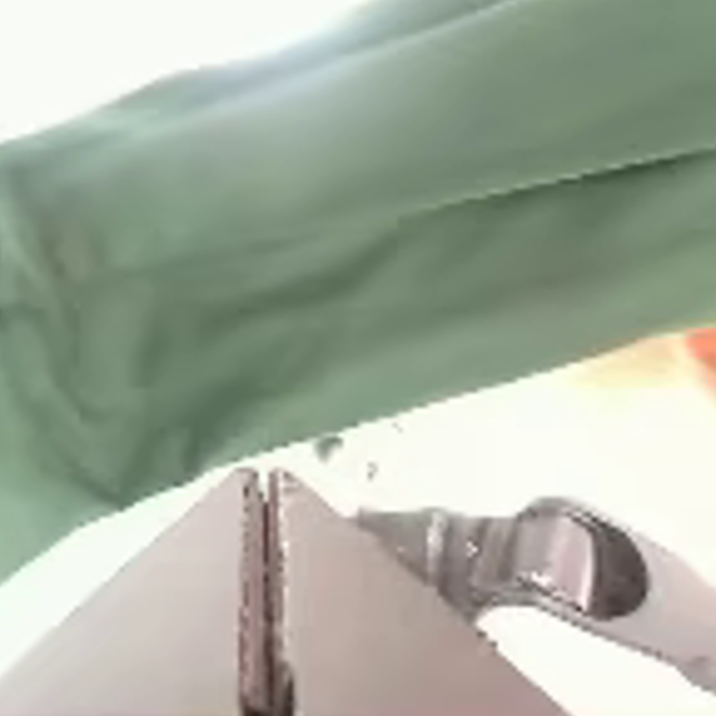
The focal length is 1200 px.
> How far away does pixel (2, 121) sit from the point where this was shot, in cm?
49 cm
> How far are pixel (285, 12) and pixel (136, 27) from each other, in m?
0.17 m
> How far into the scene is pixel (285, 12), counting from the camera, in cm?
73 cm
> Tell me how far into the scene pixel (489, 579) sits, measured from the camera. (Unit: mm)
622 mm
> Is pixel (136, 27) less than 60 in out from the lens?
Yes
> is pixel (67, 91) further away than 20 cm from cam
Yes
